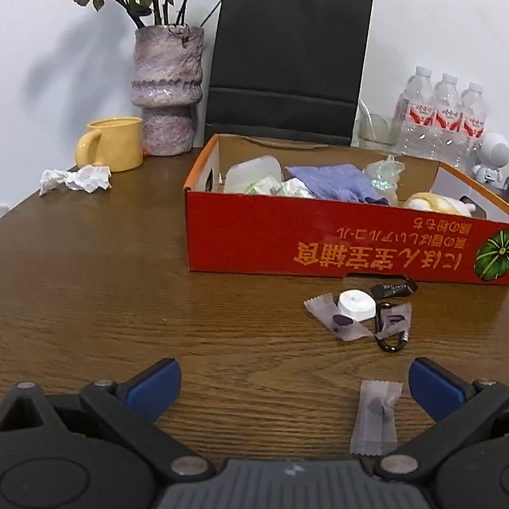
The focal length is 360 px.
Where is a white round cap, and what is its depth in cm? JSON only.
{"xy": [356, 305], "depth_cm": 26.3}
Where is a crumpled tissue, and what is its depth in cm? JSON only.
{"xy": [76, 178], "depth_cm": 42.3}
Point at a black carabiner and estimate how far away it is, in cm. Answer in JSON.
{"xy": [391, 336], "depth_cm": 24.7}
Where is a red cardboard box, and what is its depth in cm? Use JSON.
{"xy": [345, 249], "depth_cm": 29.2}
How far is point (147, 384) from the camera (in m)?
0.112
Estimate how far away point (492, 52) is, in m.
0.596
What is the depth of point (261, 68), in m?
0.525
